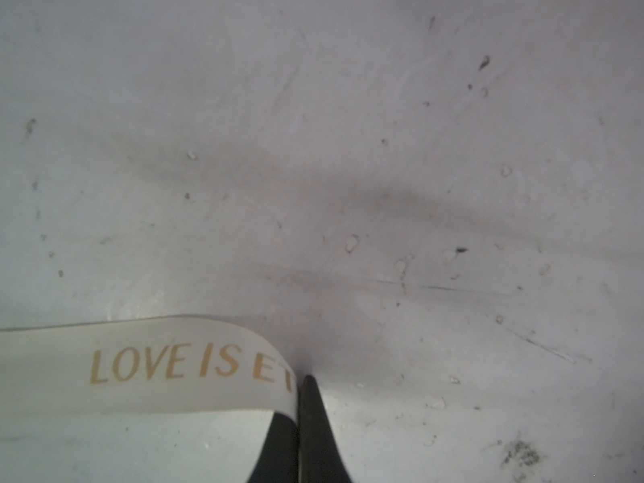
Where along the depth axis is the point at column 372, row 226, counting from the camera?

Approx. 8.8 centimeters.

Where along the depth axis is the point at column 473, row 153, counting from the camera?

Approx. 8.8 centimeters.

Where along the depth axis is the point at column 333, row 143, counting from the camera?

Approx. 8.1 centimeters.

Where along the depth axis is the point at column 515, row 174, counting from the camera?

Approx. 9.1 centimeters.

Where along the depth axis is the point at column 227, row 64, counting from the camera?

Approx. 7.2 centimeters.

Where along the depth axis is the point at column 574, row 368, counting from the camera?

Approx. 11.2 centimeters.

